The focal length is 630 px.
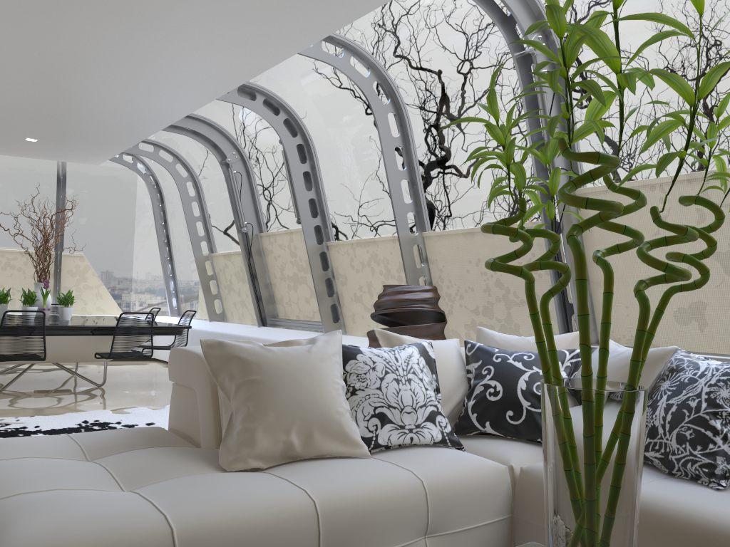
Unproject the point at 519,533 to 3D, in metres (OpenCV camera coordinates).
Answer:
(0.61, 1.03, 2.49)

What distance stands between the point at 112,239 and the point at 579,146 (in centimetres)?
828

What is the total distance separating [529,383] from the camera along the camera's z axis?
9.43 feet

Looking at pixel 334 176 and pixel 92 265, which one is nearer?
pixel 334 176

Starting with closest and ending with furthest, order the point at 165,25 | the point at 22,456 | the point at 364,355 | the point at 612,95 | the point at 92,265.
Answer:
1. the point at 612,95
2. the point at 22,456
3. the point at 364,355
4. the point at 165,25
5. the point at 92,265

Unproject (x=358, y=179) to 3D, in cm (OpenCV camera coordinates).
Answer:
(-6, -94, 633)

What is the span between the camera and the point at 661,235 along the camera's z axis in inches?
157

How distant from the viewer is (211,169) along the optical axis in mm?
8763

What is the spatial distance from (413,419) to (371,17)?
3.35m

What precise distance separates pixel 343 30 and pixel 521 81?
1604mm

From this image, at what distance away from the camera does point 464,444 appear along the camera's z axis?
9.27 ft

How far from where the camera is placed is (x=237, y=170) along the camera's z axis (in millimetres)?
7909

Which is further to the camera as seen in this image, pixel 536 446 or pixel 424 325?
pixel 424 325

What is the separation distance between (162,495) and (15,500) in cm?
40

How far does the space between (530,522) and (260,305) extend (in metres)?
6.08

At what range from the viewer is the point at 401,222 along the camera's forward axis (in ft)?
18.4

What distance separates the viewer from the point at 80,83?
5.48 meters

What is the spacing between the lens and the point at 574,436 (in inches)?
46.5

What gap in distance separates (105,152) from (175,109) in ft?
8.02

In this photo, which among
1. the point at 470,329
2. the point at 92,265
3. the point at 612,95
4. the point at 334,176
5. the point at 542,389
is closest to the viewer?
the point at 542,389

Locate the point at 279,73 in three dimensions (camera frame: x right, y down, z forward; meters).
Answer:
(-0.81, -1.91, 6.03)

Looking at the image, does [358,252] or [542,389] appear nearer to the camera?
[542,389]

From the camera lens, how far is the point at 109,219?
10.3 m
